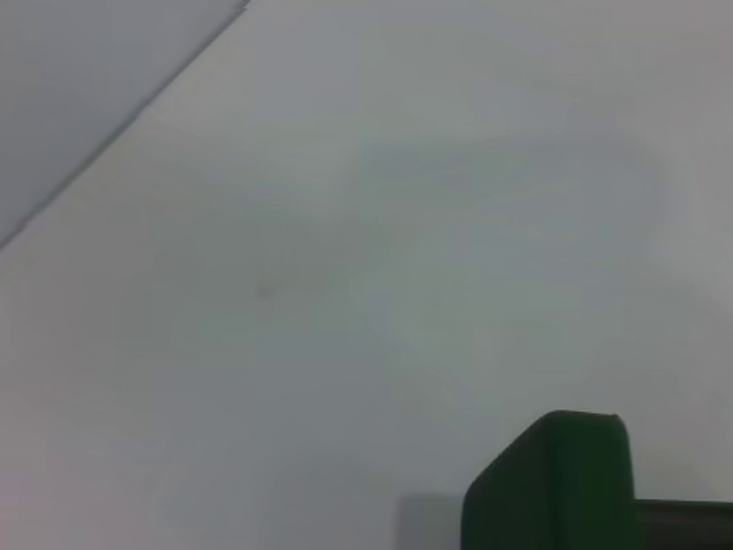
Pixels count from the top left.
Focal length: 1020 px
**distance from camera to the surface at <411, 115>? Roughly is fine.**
roughly 35cm

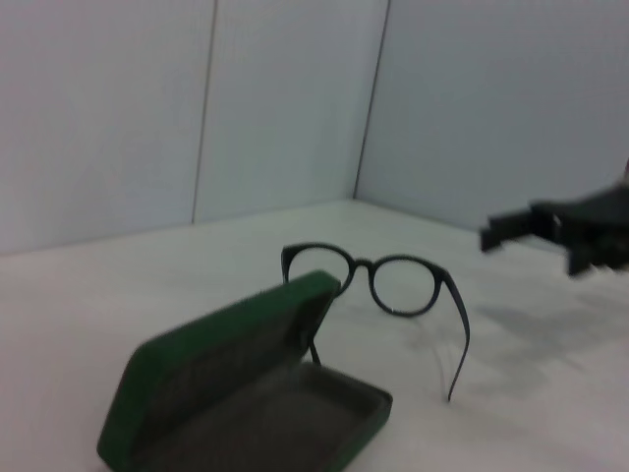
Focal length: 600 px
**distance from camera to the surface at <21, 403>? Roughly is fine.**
roughly 32cm

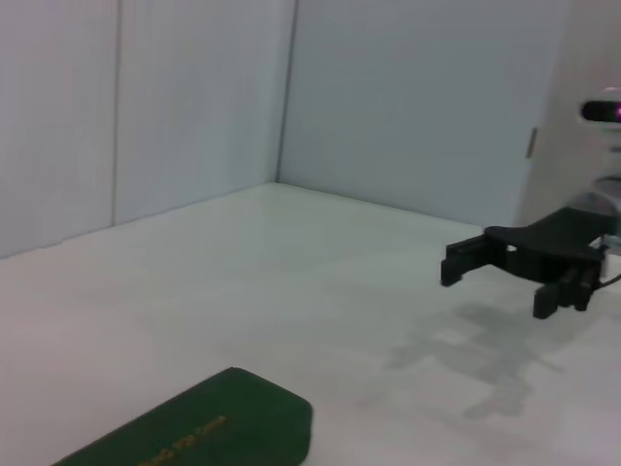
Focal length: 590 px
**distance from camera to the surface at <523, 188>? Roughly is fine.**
roughly 85cm

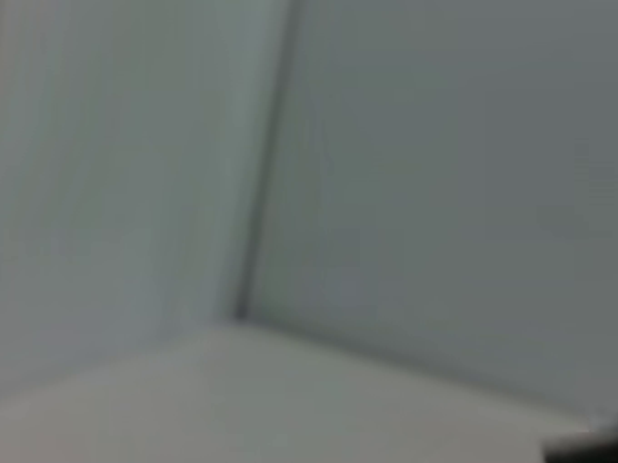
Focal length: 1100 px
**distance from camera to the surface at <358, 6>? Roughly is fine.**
roughly 91cm

